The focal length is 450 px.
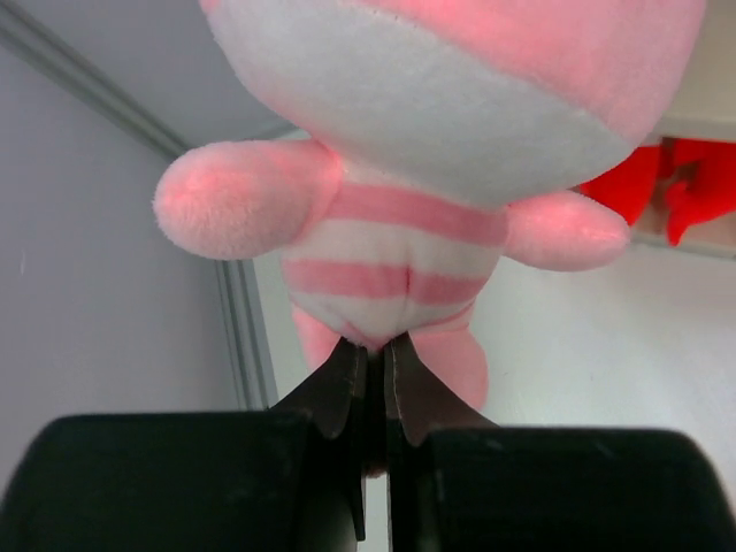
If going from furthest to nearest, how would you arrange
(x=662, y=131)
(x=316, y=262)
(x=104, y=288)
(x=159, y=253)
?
(x=159, y=253) → (x=104, y=288) → (x=662, y=131) → (x=316, y=262)

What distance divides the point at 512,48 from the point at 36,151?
48.7cm

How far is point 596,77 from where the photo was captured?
8.6cm

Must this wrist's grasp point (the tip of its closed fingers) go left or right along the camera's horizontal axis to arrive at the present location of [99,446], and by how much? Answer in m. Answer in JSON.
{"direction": "left", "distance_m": 0.021}

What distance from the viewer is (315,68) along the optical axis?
0.266ft

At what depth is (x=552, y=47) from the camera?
81 millimetres

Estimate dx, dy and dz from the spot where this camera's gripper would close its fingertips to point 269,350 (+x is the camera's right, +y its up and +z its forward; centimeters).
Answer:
(-13.3, -7.4, 42.2)

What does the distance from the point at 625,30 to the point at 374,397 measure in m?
0.096

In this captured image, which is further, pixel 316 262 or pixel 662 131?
pixel 662 131

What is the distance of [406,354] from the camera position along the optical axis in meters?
0.111

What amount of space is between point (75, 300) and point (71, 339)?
3.8 centimetres

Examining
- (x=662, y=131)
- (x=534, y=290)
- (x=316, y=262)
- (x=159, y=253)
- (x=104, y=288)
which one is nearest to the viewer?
(x=316, y=262)

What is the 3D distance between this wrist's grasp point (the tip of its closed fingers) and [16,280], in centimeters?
36.0

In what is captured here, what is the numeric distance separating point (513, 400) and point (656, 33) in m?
0.440

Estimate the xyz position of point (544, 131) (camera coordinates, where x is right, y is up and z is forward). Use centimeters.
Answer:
(3.5, 3.0, 9.1)

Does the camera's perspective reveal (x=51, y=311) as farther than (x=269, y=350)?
No

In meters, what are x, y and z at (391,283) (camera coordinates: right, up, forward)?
(0.004, -0.002, 0.114)

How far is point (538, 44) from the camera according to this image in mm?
80

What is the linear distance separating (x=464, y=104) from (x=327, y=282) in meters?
0.053

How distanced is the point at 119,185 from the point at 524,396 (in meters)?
0.512

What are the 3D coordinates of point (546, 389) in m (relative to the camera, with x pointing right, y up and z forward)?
(0.183, -0.119, 0.474)

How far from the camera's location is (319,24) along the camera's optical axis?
7.4cm

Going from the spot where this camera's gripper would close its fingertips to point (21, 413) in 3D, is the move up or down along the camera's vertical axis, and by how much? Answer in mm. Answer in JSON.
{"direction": "down", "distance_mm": 83}

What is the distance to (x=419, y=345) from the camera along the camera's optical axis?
0.134m

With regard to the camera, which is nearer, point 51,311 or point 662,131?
point 662,131

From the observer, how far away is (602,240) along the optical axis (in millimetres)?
129

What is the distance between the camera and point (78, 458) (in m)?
0.032
